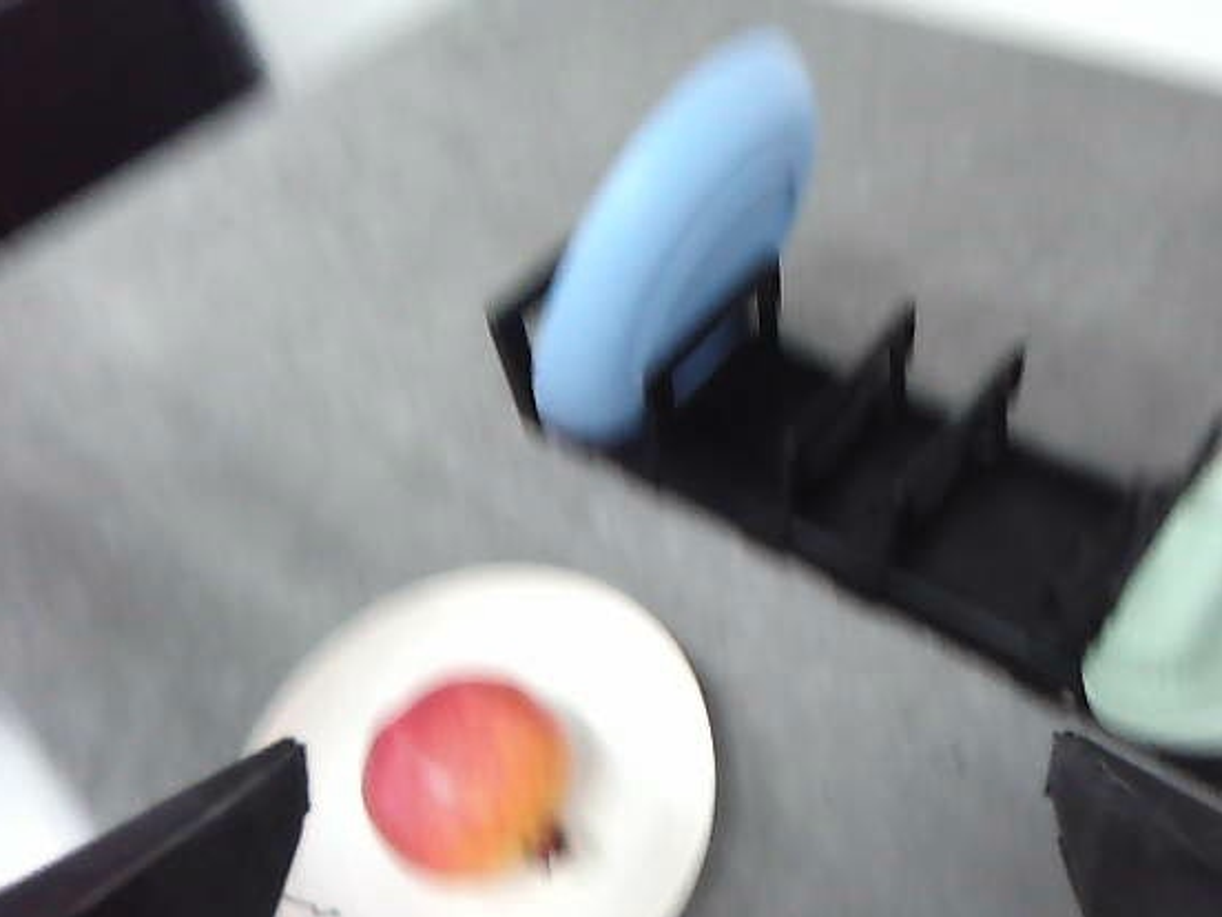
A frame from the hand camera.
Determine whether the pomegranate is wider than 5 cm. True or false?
True

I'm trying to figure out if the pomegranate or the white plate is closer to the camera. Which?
That would be the pomegranate.

